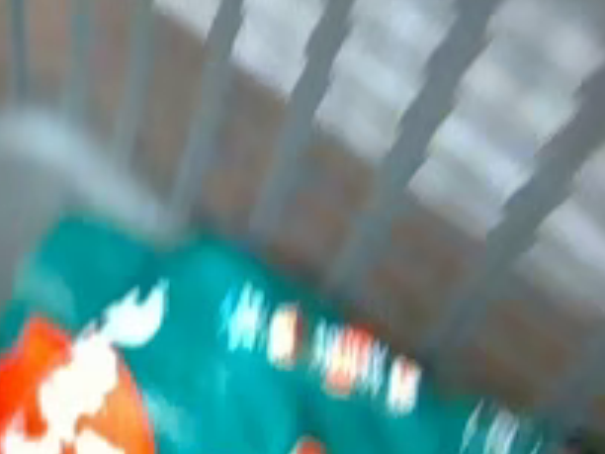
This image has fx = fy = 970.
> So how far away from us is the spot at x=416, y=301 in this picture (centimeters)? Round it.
32 centimeters
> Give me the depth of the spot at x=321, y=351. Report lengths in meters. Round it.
0.32 meters
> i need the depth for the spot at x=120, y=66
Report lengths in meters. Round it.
0.36 meters
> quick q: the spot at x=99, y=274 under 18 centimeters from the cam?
Nope
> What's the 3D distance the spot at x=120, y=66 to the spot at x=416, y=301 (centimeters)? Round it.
14 centimeters
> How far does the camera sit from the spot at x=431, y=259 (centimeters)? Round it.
31 centimeters
